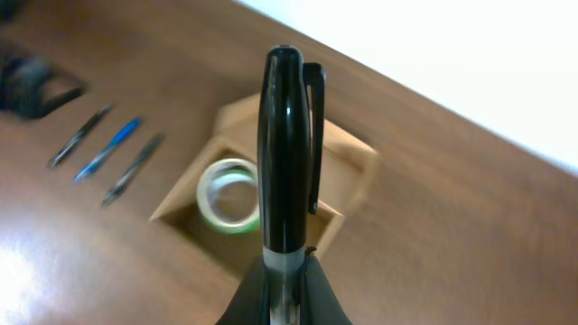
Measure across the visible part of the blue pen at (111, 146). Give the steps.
Real size ≈ 13.8 cm
Opposite edges: (80, 179), (140, 117)
Size in pixels = √((140 - 80)² + (179 - 117)²) = 86 px
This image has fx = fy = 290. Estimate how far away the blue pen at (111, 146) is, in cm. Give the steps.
Distance from the camera = focal length · real size / size in pixels = 290 · 13.8 / 86 = 46.5 cm
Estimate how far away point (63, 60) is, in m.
0.546
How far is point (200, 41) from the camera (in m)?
0.552
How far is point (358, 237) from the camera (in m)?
0.440
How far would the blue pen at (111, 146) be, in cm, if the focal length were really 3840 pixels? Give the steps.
Distance from the camera = focal length · real size / size in pixels = 3840 · 13.8 / 86 = 616.2 cm
